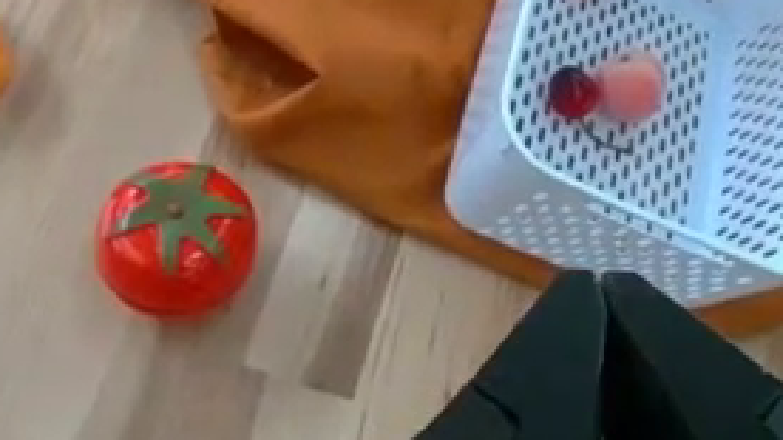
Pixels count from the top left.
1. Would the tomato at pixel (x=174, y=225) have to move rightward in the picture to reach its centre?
yes
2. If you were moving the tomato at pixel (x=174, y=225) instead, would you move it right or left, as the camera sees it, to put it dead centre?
right
